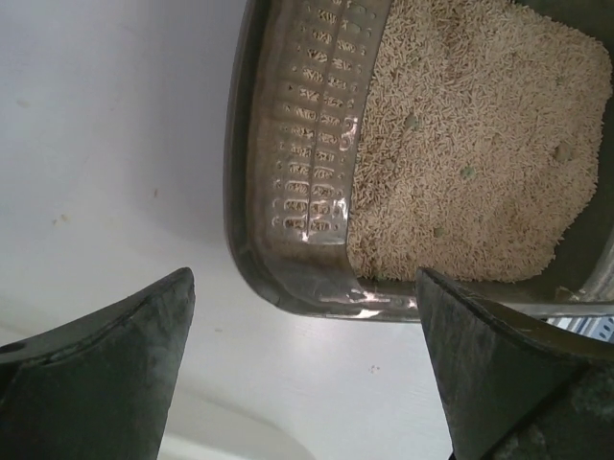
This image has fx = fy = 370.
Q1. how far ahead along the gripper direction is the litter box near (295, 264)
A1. ~4.1 cm

